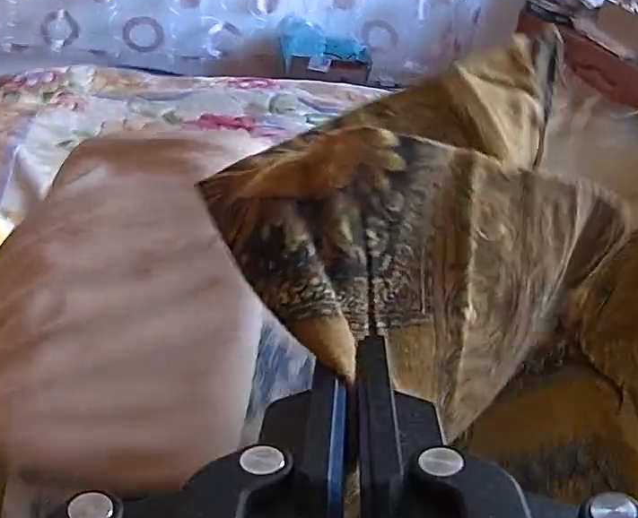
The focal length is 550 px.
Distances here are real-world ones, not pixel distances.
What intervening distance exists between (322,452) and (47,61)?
84.99 inches

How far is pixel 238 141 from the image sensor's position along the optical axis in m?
0.377

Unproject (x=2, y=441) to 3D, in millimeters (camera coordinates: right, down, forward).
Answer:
(-137, 81, 203)

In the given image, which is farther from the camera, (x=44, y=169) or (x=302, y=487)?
(x=44, y=169)

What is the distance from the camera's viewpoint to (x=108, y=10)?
1.774 m

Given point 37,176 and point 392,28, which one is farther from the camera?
point 392,28

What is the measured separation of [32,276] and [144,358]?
0.292ft

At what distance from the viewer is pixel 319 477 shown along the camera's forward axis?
0.078 metres

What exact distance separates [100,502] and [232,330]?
193 millimetres

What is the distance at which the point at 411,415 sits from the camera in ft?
0.302

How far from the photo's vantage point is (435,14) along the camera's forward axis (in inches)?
80.41

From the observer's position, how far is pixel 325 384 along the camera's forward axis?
10.1 centimetres

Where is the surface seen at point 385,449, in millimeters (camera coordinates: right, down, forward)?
(10, 30, 83)

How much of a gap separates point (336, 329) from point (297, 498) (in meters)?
0.042

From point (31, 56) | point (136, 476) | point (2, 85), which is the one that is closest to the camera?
point (136, 476)

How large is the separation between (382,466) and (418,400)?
19mm

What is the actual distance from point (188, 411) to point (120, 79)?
122.8cm

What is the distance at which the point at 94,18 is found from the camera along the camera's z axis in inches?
69.94

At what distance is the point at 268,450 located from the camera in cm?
8.2

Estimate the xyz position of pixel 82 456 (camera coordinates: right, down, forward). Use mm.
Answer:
(-98, 83, 205)

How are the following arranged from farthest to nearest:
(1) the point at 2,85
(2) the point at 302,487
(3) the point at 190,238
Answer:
(1) the point at 2,85 → (3) the point at 190,238 → (2) the point at 302,487

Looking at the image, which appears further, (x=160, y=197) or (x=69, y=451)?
(x=160, y=197)

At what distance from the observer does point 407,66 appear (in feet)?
7.064
